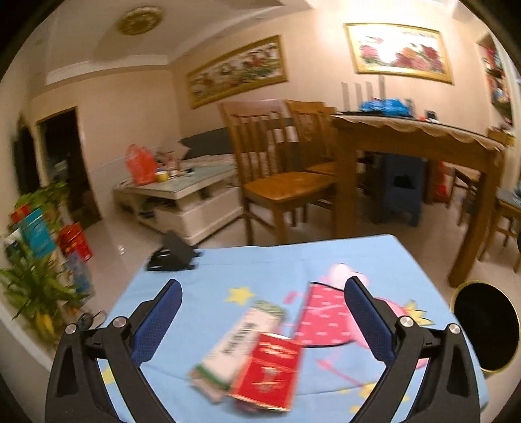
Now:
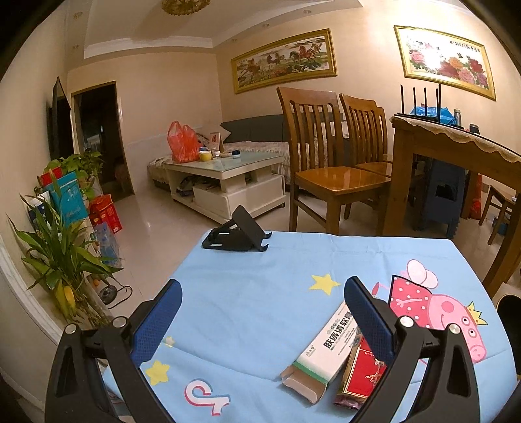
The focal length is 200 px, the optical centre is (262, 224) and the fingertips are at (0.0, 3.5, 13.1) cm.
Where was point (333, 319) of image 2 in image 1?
[234, 329]
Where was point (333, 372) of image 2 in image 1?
[229, 377]
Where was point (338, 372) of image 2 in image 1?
[233, 376]
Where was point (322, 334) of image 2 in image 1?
[224, 342]
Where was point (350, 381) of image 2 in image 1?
[241, 386]
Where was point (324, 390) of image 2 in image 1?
[223, 391]
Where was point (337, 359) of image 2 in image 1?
[233, 365]
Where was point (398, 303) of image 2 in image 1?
[313, 311]
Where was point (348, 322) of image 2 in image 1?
[248, 331]
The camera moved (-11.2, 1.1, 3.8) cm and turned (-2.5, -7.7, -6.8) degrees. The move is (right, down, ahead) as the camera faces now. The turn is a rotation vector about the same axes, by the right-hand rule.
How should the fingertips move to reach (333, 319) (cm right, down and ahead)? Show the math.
In image 1: (234, 329)
Lens distortion: too large to triangulate
Estimated depth ≈ 22.4 cm
Right of the camera ≈ 9.1 cm
Down from the camera ≈ 12.1 cm
From the fingertips = (right, down, depth) - fingertips = (9.1, 12.1, 22.4) - (0.0, 3.5, 13.1) = (9.1, 8.6, 9.3) cm
Between the fingers? no
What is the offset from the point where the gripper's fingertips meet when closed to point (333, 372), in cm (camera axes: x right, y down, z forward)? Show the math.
In image 1: (229, 377)
Lens distortion: too large to triangulate
Estimated depth ≈ 16.1 cm
Right of the camera ≈ 7.7 cm
Down from the camera ≈ 16.0 cm
From the fingertips = (right, down, depth) - fingertips = (7.7, 16.0, 16.1) - (0.0, 3.5, 13.1) = (7.7, 12.5, 3.0) cm
Between the fingers? no
